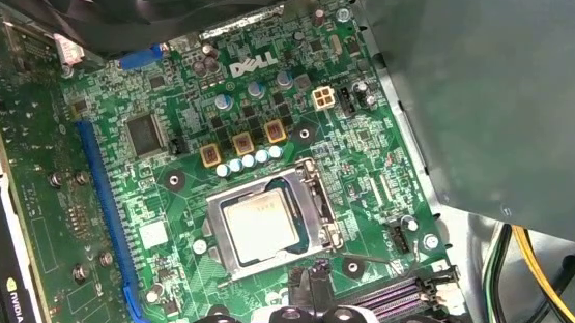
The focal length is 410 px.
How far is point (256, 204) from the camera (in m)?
0.215
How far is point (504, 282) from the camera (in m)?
0.224
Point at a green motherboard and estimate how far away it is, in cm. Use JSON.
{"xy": [257, 160], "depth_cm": 21.8}
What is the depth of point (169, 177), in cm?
22.4
